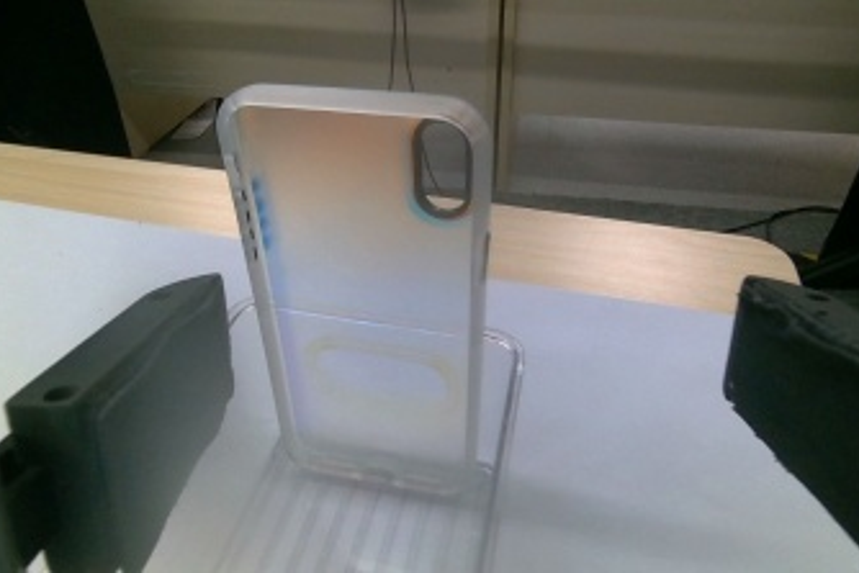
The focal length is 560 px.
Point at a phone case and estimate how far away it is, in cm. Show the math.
Location: (366, 258)
Endpoints: (253, 282), (484, 293)
Apparent size = sqrt((484 - 253)**2 + (293 - 282)**2) = 231 px
Real size ~ 7.4 cm
Distance = focal length * real size / apparent size = 560 * 7.4 / 231 = 17.9 cm
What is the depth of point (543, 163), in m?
1.738
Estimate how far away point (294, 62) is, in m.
1.426
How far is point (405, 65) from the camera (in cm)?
137.9
